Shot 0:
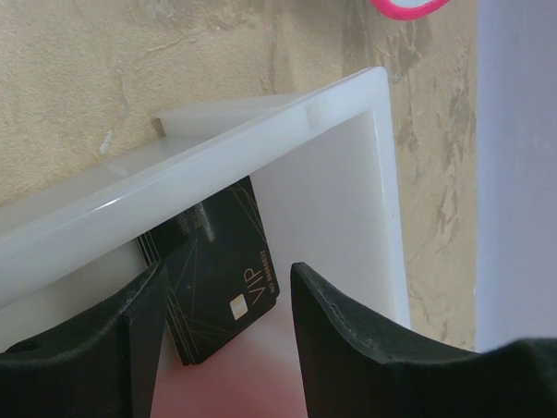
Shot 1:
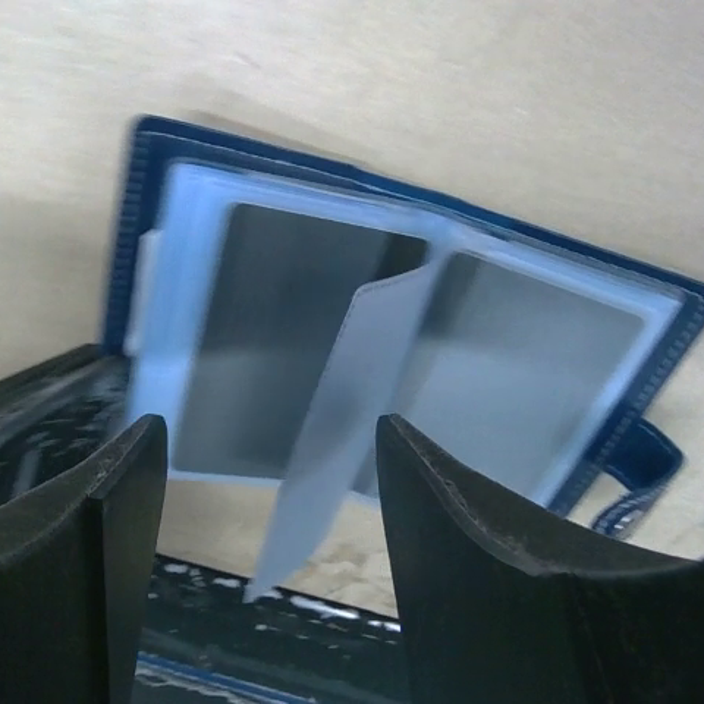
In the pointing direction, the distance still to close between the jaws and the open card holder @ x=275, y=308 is three centimetres.
